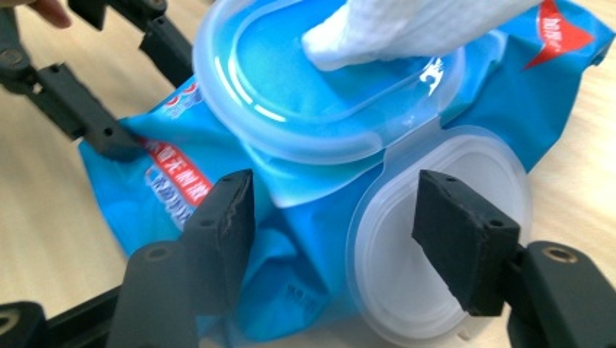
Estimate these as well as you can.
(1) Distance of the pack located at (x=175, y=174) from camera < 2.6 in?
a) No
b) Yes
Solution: a
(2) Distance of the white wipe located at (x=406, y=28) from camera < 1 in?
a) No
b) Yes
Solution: a
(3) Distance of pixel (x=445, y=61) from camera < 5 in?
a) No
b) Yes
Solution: b
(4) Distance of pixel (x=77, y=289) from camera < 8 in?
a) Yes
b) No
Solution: a
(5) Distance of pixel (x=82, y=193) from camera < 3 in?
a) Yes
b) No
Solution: b
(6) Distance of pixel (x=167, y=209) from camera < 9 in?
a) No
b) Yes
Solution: b
